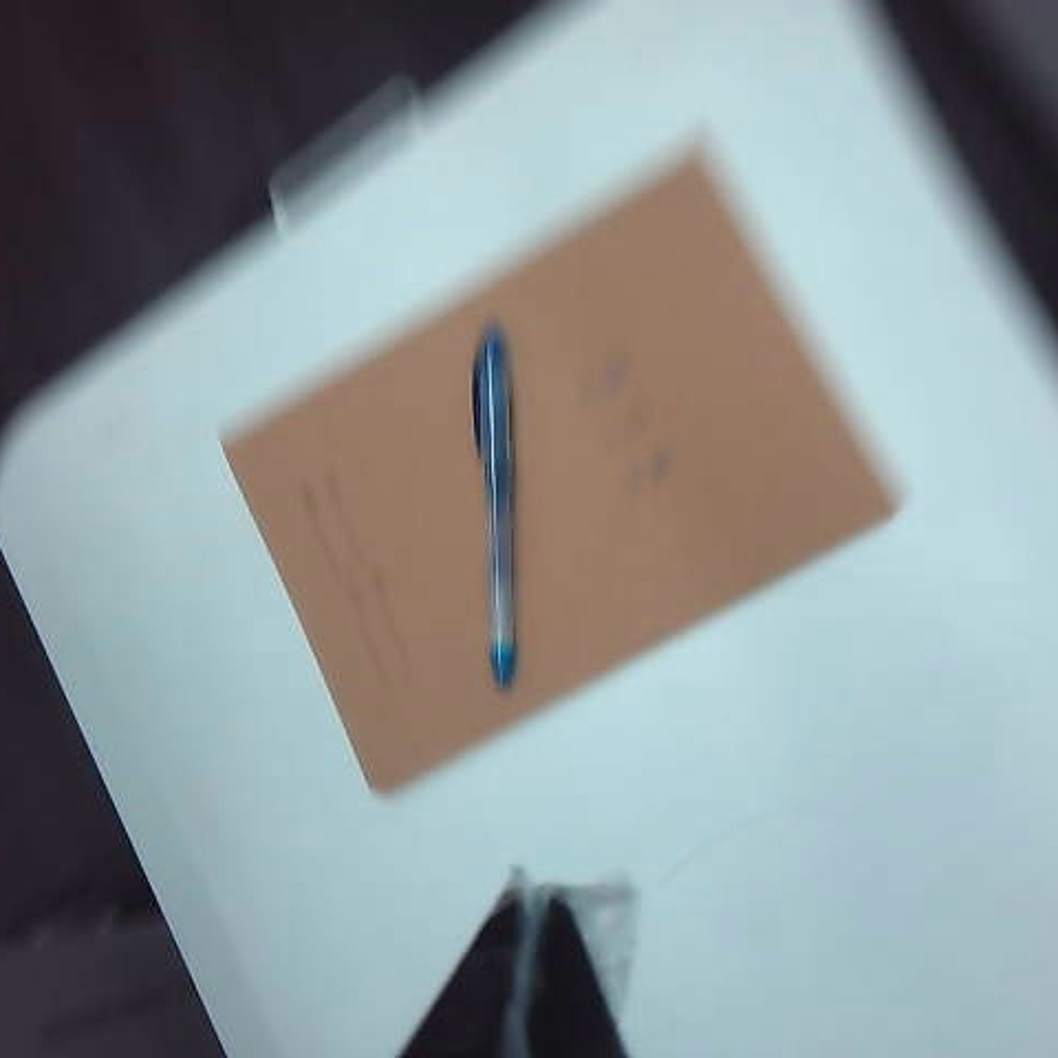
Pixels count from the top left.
- Does the notebook fall inside the left half of the frame?
- No.
- To get the notebook more centred, should the arm rotate the camera a bit left?
- No.
